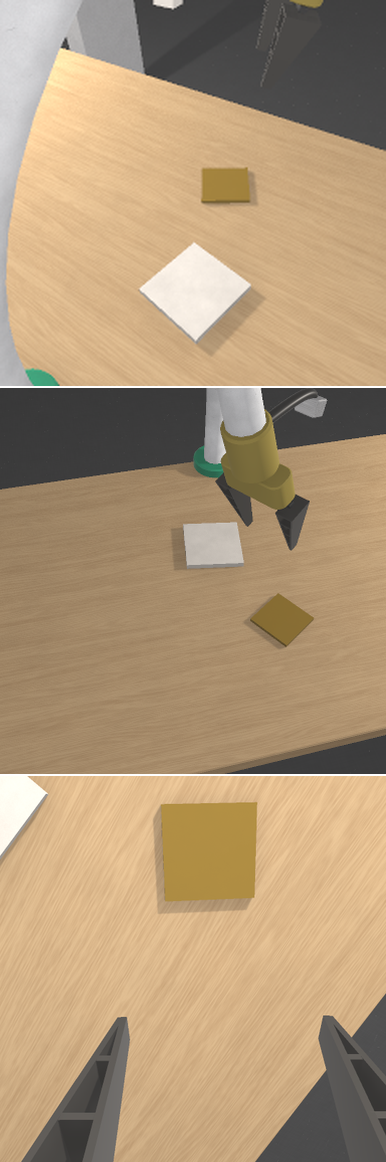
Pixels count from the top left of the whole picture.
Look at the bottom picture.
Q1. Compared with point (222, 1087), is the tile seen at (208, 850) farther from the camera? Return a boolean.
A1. false

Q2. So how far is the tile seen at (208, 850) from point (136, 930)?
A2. 9.3 centimetres

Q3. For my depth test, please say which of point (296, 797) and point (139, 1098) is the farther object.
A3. point (139, 1098)

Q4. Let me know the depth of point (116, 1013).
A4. 40.8 centimetres

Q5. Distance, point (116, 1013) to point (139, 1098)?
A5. 9.8 centimetres

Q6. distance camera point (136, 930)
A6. 38.2 centimetres

